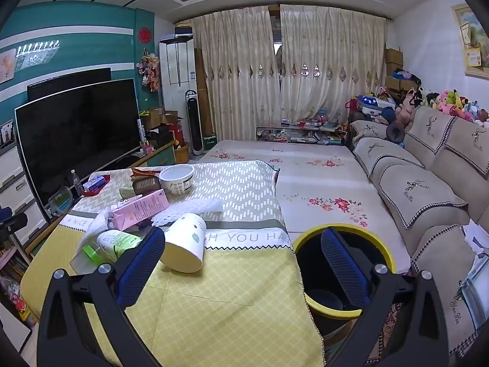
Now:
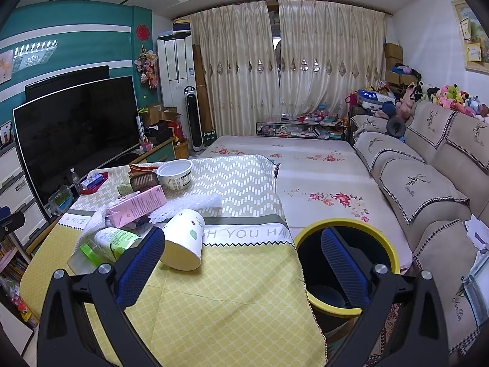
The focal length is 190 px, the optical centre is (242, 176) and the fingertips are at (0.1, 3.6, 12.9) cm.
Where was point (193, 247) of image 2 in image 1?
[195, 250]
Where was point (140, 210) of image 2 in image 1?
[143, 213]
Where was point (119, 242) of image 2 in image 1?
[123, 244]
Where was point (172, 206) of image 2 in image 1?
[174, 210]
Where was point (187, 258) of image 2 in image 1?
[189, 260]
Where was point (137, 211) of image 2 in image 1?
[140, 214]
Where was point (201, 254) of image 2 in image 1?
[203, 257]
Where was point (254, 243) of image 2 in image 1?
[254, 247]
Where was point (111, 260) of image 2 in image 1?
[112, 260]
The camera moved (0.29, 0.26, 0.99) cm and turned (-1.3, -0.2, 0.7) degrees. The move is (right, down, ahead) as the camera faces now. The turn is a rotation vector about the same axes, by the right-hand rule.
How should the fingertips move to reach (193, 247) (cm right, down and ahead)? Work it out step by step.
In image 1: (195, 250)
Lens distortion: small
Without the rotation = (195, 250) rotated by (1.3, 0.2, -0.7) degrees = (197, 246)
Shift in x = 197 - 193 = 4 px, too small to triangulate
Depth by eye ~ 23.7 cm
Right of the camera ~ -6.6 cm
Down from the camera ~ 9.6 cm
Offset = (right, down, depth) - fingertips = (-6.6, 9.6, 23.7) - (0.1, 3.6, 12.9) = (-6.7, 6.0, 10.8) cm
Would closing now pinch that exact spot? no
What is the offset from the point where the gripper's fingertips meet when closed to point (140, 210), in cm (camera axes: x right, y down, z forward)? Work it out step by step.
In image 1: (143, 213)
Lens distortion: too large to triangulate
Depth by eye ~ 30.8 cm
Right of the camera ~ -18.7 cm
Down from the camera ~ 6.2 cm
Offset = (right, down, depth) - fingertips = (-18.7, 6.2, 30.8) - (0.1, 3.6, 12.9) = (-18.8, 2.6, 17.9) cm
Would closing now pinch that exact spot? no
